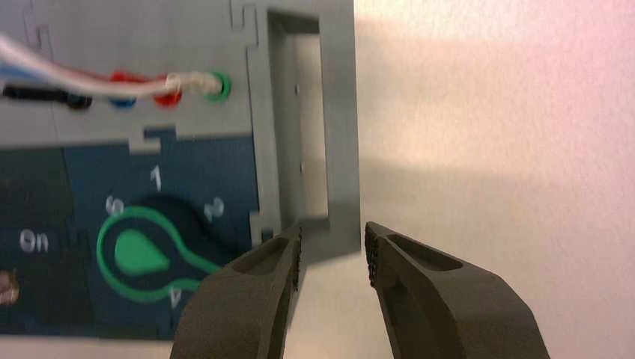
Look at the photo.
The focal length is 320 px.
Input: Estimate the camera's range to the spot at pixel <80, 114>. Give it in mm. Format: JSON
Output: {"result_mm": 151}
Input: Judging by depth only, is the spot at pixel <360, 289> nearer to the viewer than the spot at pixel <48, 248>? Format: JSON
Output: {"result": false}
Input: Work out which of the spot at pixel <275, 281> and the spot at pixel <346, 120> is closer to the camera. Format: JSON
Output: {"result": "spot at pixel <275, 281>"}
Input: From this vantage point, how far off is the spot at pixel <454, 242>? Give it in mm. Format: JSON
Output: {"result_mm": 226}
Input: Find the distance between the spot at pixel <275, 281> and the spot at pixel <80, 114>. Give it in mm. Format: JSON
Output: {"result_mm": 136}
